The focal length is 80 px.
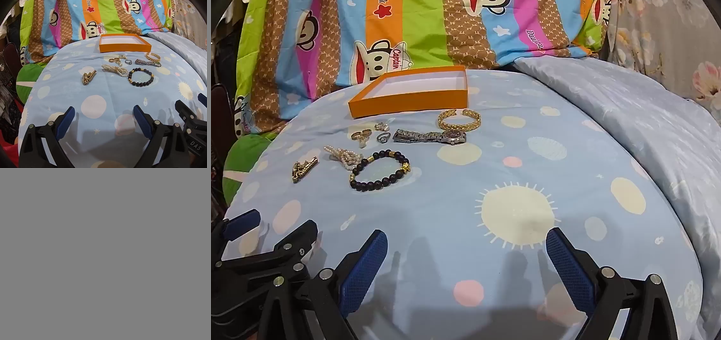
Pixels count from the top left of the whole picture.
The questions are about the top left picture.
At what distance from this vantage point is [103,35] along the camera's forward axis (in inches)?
16.01

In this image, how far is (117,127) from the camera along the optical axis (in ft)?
0.361

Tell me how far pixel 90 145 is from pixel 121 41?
1.415 feet

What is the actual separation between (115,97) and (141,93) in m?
0.052

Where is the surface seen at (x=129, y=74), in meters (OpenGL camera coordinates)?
(0.062, 0.024, -0.184)

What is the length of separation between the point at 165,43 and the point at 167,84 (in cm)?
38.9

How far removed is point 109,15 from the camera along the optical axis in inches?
18.30

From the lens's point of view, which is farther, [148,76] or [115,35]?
[115,35]

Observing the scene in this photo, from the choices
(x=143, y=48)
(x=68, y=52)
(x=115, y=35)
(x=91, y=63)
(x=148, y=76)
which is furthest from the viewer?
(x=115, y=35)

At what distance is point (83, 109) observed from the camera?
5.42 inches

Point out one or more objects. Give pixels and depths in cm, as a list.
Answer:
- bed sheet (90, 103): 14.5 cm
- orange box (124, 44): 25.9 cm

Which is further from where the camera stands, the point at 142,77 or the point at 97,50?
the point at 97,50

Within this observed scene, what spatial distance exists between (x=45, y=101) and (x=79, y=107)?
9.9 centimetres

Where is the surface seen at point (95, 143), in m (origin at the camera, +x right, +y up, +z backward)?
(-0.012, -0.090, -0.095)

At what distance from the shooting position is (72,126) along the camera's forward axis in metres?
0.116

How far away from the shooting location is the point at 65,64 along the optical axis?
260 millimetres

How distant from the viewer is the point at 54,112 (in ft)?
0.443

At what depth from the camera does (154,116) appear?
109 millimetres
